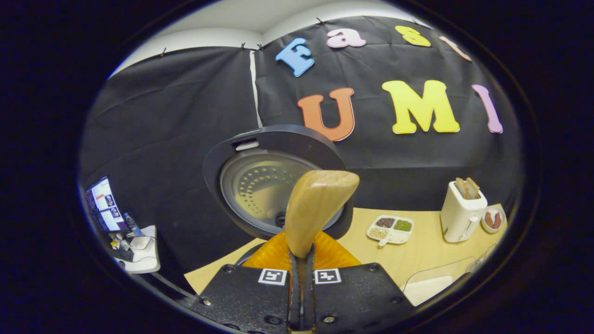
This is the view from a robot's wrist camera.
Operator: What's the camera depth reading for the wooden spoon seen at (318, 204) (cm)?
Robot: 8.6
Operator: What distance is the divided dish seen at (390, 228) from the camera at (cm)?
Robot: 43.0
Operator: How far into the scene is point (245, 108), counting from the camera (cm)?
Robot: 83.4
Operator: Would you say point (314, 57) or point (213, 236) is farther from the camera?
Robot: point (213, 236)
